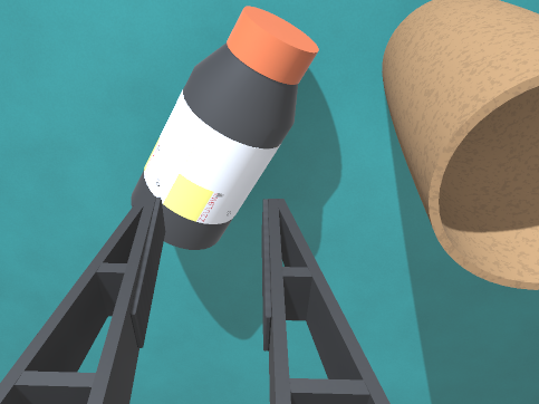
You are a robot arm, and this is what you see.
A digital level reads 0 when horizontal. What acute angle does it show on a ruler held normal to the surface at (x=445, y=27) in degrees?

2

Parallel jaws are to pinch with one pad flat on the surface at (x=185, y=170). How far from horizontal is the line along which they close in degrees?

70

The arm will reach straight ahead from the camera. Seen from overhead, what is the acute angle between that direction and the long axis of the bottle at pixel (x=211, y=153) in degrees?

25

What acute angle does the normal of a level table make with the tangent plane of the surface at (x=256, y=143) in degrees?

61

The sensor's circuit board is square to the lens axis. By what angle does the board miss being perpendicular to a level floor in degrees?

57

